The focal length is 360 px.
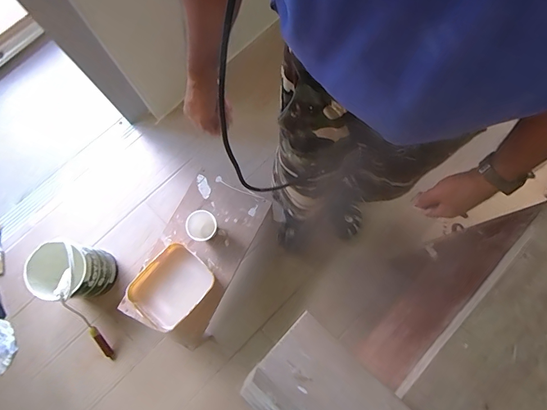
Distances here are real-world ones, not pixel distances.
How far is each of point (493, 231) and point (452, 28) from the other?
0.446 m

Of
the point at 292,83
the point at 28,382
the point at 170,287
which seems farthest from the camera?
the point at 28,382

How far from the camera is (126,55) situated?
1083 millimetres

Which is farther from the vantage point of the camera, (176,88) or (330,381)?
(176,88)

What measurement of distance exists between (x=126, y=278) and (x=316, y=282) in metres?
0.638

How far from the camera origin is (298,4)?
0.272 metres

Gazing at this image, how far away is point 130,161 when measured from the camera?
1303 mm

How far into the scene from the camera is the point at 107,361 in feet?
3.743

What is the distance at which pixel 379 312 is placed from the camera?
1.125m

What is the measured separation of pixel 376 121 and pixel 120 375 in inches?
44.61

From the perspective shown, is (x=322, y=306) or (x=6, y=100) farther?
(x=6, y=100)

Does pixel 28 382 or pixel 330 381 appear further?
pixel 28 382

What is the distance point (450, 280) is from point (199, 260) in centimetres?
63.3

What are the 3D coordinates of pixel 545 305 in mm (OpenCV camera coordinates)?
(338, 126, 436)

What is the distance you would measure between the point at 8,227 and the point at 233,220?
0.831 metres

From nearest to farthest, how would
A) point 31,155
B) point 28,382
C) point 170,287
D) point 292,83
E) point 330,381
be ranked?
point 330,381 < point 292,83 < point 170,287 < point 28,382 < point 31,155

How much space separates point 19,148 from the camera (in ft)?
4.534

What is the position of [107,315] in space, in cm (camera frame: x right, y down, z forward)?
(-53.8, 36.1, 116.8)

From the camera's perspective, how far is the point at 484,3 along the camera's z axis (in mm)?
206

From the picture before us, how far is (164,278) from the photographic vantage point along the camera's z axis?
0.938 metres

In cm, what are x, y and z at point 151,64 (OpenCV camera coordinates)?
(-40.1, -46.4, 118.2)

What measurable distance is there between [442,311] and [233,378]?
837mm

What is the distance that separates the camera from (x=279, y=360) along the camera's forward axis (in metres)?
0.413
